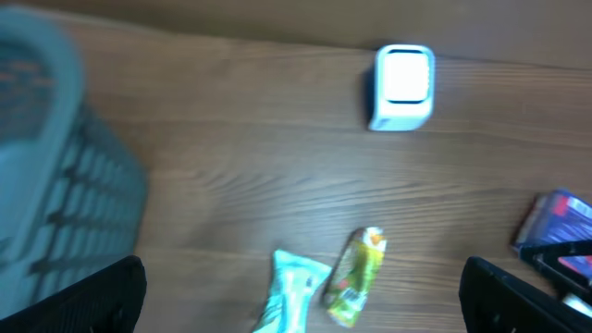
Please report the distance between the lens and pixel column 58, row 240. In centimeters, please. Reply in plain English.

Judging by eye, pixel column 58, row 240 is 24 centimetres from the camera.

For my depth test, please say which of pixel column 55, row 147 and pixel column 241, row 178 is the farther object. Reply in plain English.

As for pixel column 55, row 147 and pixel column 241, row 178, the farther away is pixel column 241, row 178.

Looking from the camera, how much further away is pixel column 353, row 129 than pixel column 245, row 265 (centimeters)? Reply in plain English.

In this image, pixel column 353, row 129 is behind pixel column 245, row 265 by roughly 7 centimetres.

how far away is pixel column 353, row 129 from pixel column 55, row 147
In centimeters, please. Reply in plain English.

The segment joining pixel column 55, row 147 and pixel column 353, row 129 has a length of 42 centimetres.

